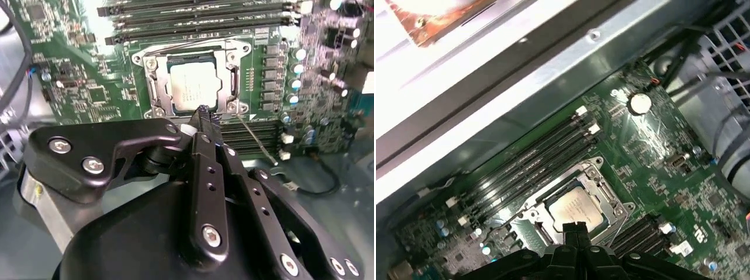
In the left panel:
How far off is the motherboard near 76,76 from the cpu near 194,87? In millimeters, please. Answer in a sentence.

The segment joining the cpu near 194,87 and the motherboard near 76,76 has a length of 108 mm.

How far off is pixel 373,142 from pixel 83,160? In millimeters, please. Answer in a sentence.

The segment joining pixel 83,160 and pixel 373,142 has a length of 248 mm.

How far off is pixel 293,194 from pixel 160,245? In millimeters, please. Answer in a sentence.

The segment joining pixel 160,245 and pixel 293,194 has a length of 187 mm.

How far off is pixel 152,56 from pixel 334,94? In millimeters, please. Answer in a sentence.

The segment joining pixel 334,94 and pixel 152,56 has a length of 173 mm.

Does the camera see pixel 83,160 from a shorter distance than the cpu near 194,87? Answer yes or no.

Yes

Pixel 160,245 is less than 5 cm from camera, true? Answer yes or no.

No

